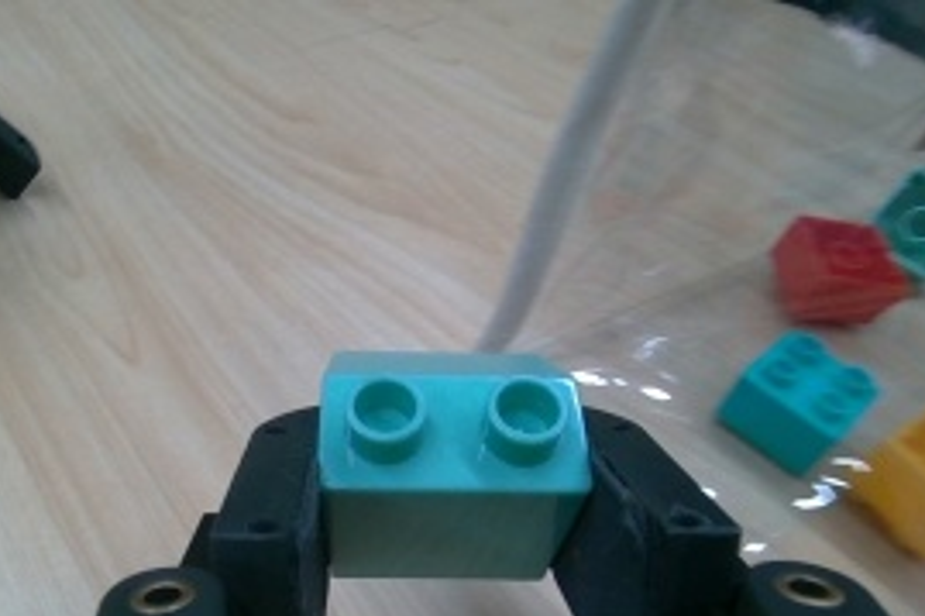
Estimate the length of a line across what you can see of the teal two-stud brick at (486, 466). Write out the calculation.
True size ~ 3.2 cm
Edges: (321, 463), (585, 468)
Apparent size = sqrt((585 - 321)**2 + (468 - 463)**2) = 264 px
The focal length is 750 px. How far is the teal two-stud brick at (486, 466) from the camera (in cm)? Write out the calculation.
Depth = focal length * true size / apparent size = 750 * 3.2 / 264 = 9.1 cm
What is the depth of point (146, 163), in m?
0.312
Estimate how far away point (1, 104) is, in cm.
33.6
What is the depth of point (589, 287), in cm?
27.5
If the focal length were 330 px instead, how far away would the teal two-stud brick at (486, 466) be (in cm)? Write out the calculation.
Depth = focal length * true size / apparent size = 330 * 3.2 / 264 = 4.0 cm
